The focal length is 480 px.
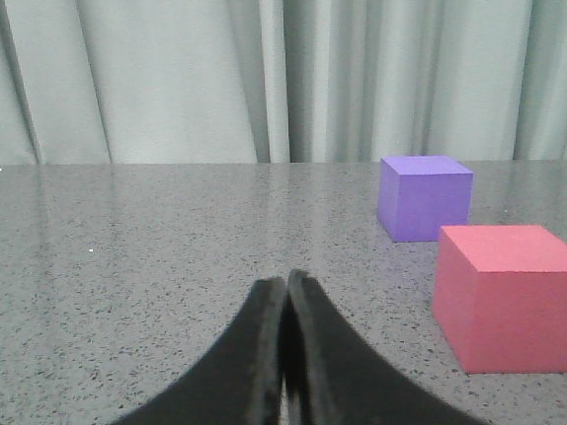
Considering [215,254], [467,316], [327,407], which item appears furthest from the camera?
[215,254]

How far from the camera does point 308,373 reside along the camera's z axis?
0.075 metres

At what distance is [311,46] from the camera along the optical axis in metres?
0.630

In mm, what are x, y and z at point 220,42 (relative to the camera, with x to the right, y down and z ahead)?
(-78, -212, 601)

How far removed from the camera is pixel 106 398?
23.8 centimetres

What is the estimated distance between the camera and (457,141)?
674mm

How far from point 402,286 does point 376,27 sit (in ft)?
1.352

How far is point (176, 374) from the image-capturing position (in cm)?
25.3

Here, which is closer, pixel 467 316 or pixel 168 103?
pixel 467 316

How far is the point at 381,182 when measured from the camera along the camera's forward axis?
0.444 metres

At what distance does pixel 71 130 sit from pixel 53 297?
36.6 centimetres

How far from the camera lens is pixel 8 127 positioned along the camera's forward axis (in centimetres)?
62.8

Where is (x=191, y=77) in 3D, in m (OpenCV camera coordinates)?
(-0.118, -0.174, 0.618)

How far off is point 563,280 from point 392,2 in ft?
1.545

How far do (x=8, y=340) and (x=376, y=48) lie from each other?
53.6cm

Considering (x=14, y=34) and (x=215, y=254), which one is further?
(x=14, y=34)

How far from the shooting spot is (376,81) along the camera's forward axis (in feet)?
2.126

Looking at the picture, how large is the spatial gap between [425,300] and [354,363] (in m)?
0.262

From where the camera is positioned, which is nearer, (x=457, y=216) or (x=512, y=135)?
(x=457, y=216)

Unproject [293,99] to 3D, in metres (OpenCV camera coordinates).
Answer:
(0.014, -0.156, 0.661)

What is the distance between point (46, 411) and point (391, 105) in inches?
21.29

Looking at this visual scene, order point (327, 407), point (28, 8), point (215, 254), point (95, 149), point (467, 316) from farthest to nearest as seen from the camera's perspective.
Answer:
point (95, 149) → point (28, 8) → point (215, 254) → point (467, 316) → point (327, 407)

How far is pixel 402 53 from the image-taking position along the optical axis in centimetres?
62.0
